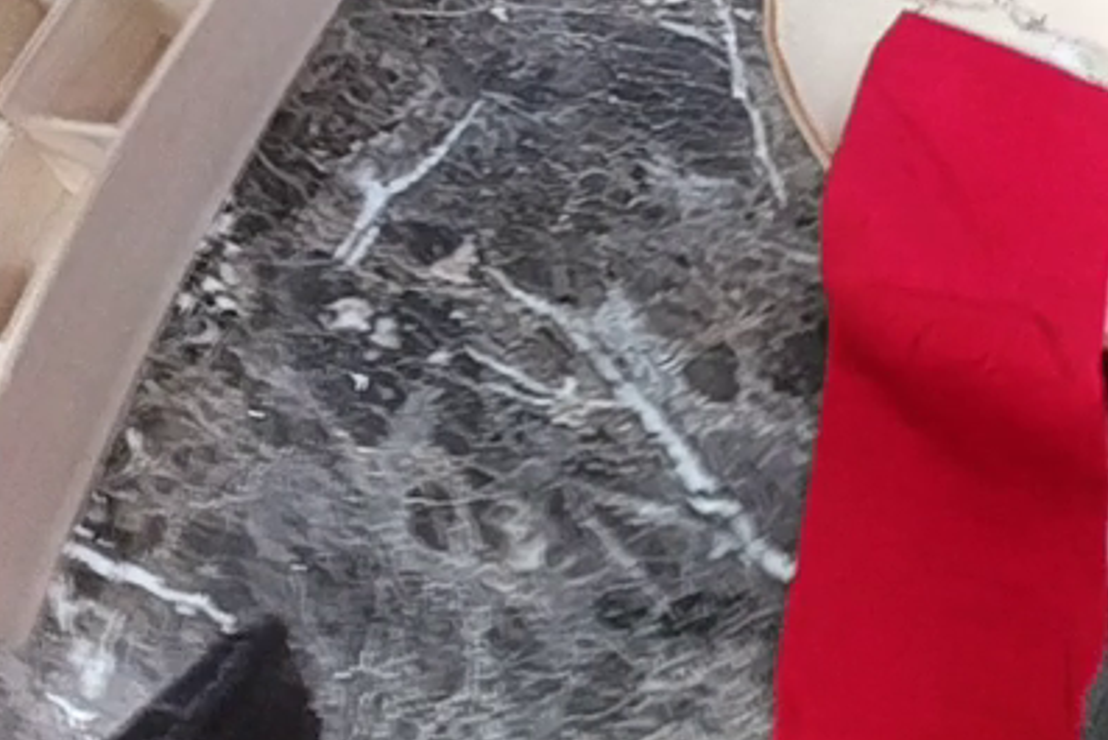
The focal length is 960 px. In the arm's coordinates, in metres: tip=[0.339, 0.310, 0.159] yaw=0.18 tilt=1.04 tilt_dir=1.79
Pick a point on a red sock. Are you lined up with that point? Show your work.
Red sock: at (944, 638)
Going straight down, the gripper lands at: (743, 729)
Gap right in the image: about 0.048 m
Gap up in the image: about 0.021 m
Image right, in the arm's axes = (cos(yaw), sin(yaw)) = (cos(0.18), sin(0.18)) = (0.984, 0.179)
Image up, in the arm's axes = (-sin(yaw), cos(yaw)) = (-0.179, 0.984)
Move = gap right * image right + gap up * image up = 0.048 * (0.984, 0.179) + 0.021 * (-0.179, 0.984) = (0.043, 0.029) m
Target = tip + move = (0.339, 0.310) + (0.043, 0.029) = (0.382, 0.339) m
Length of the move = sqrt(0.043^2 + 0.029^2) = 0.052 m
Lined up (within 0.02 m)? 0.052 >= 0.02, so no
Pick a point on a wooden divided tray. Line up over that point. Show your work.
Wooden divided tray: at (26, 199)
Going straight down, the gripper lands at: (743, 729)
Gap right in the image: about -0.253 m
Gap up in the image: about 0.158 m
Image right, in the arm's axes = (cos(yaw), sin(yaw)) = (cos(0.18), sin(0.18)) = (0.984, 0.179)
Image up, in the arm's axes = (-sin(yaw), cos(yaw)) = (-0.179, 0.984)
Move = gap right * image right + gap up * image up = -0.253 * (0.984, 0.179) + 0.158 * (-0.179, 0.984) = (-0.277, 0.110) m
Target = tip + move = (0.339, 0.310) + (-0.277, 0.110) = (0.062, 0.420) m
Length of the move = sqrt((-0.277)^2 + 0.110^2) = 0.298 m
Lined up before moving (within 0.02 m)? 0.298 >= 0.02, so no
